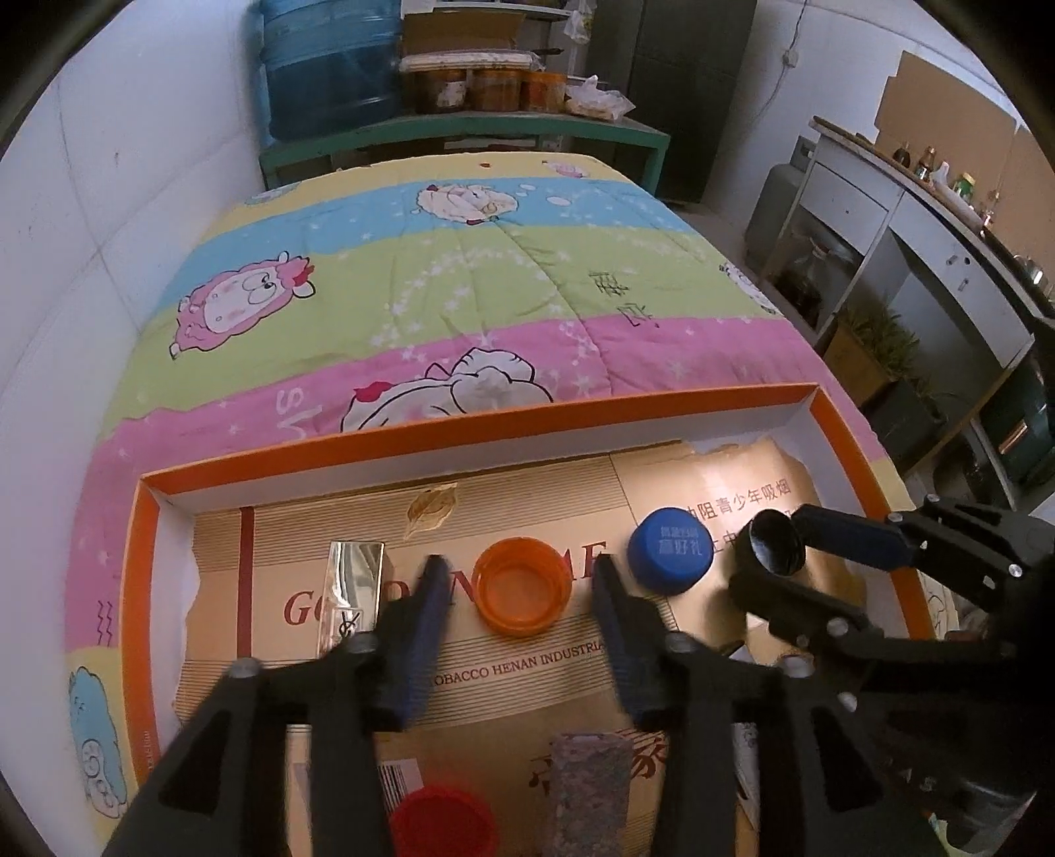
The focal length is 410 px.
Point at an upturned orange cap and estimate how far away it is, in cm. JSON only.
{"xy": [522, 586], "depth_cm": 12.3}
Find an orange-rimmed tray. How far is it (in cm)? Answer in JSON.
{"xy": [853, 467], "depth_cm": 14.3}
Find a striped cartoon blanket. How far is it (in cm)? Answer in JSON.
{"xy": [462, 276], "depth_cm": 22.5}
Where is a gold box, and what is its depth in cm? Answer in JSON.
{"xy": [350, 586], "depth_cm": 10.6}
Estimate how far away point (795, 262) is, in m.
1.030
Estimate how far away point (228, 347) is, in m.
0.183
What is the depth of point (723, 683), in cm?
6.2
